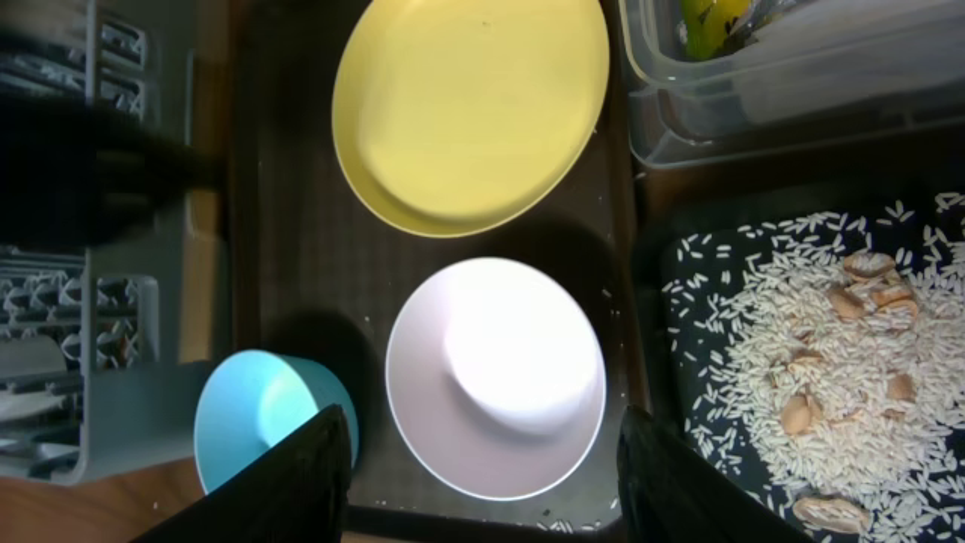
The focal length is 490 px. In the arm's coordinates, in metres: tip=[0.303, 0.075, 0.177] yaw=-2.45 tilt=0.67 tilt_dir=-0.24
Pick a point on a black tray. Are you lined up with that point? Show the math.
Black tray: pixel (852, 195)
Where the gripper would land if it went straight down: (627, 363)
Gap right in the image ≈ 0.101 m
Gap up in the image ≈ 0.080 m
Image right, in the arm's axes = (cos(yaw), sin(yaw)) = (cos(-2.45), sin(-2.45)) = (-0.770, -0.638)
Image up, in the arm's axes = (-sin(yaw), cos(yaw)) = (0.638, -0.770)
Move = gap right * image right + gap up * image up = 0.101 * (-0.770, -0.638) + 0.080 * (0.638, -0.770) = (-0.027, -0.126) m
Goal = tip + move = (0.303, 0.075) + (-0.027, -0.126) = (0.276, -0.051) m
Length of the move = sqrt((-0.027)^2 + (-0.126)^2) = 0.129 m
Lined up (within 0.02 m)? 0.129 >= 0.02, so no
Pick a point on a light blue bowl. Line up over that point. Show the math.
Light blue bowl: pixel (269, 391)
Where the gripper would land if it went straight down: (627, 363)
Gap right in the image ≈ -0.257 m
Gap up in the image ≈ -0.033 m
Image right, in the arm's axes = (cos(yaw), sin(yaw)) = (cos(-2.45), sin(-2.45)) = (-0.770, -0.638)
Image up, in the arm's axes = (-sin(yaw), cos(yaw)) = (0.638, -0.770)
Move = gap right * image right + gap up * image up = -0.257 * (-0.770, -0.638) + (-0.033) * (0.638, -0.770) = (0.177, 0.189) m
Goal = tip + move = (0.303, 0.075) + (0.177, 0.189) = (0.480, 0.264) m
Length of the move = sqrt(0.177^2 + 0.189^2) = 0.259 m
Lined up to begin with (within 0.02 m)? 0.259 >= 0.02, so no
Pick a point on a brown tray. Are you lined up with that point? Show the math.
Brown tray: pixel (329, 269)
Where the gripper would land if it went straight down: (627, 363)
Gap right in the image ≈ -0.206 m
Gap up in the image ≈ 0.057 m
Image right, in the arm's axes = (cos(yaw), sin(yaw)) = (cos(-2.45), sin(-2.45)) = (-0.770, -0.638)
Image up, in the arm's axes = (-sin(yaw), cos(yaw)) = (0.638, -0.770)
Move = gap right * image right + gap up * image up = -0.206 * (-0.770, -0.638) + 0.057 * (0.638, -0.770) = (0.195, 0.088) m
Goal = tip + move = (0.303, 0.075) + (0.195, 0.088) = (0.498, 0.163) m
Length of the move = sqrt(0.195^2 + 0.088^2) = 0.214 m
Lined up (within 0.02 m)? 0.214 >= 0.02, so no
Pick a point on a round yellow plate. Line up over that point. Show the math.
Round yellow plate: pixel (468, 100)
Where the gripper would land if it went straight down: (627, 363)
Gap right in the image ≈ -0.093 m
Gap up in the image ≈ 0.160 m
Image right, in the arm's axes = (cos(yaw), sin(yaw)) = (cos(-2.45), sin(-2.45)) = (-0.770, -0.638)
Image up, in the arm's axes = (-sin(yaw), cos(yaw)) = (0.638, -0.770)
Move = gap right * image right + gap up * image up = -0.093 * (-0.770, -0.638) + 0.160 * (0.638, -0.770) = (0.174, -0.064) m
Goal = tip + move = (0.303, 0.075) + (0.174, -0.064) = (0.477, 0.011) m
Length of the move = sqrt(0.174^2 + (-0.064)^2) = 0.185 m
Lined up to begin with (within 0.02 m)? 0.185 >= 0.02, so no
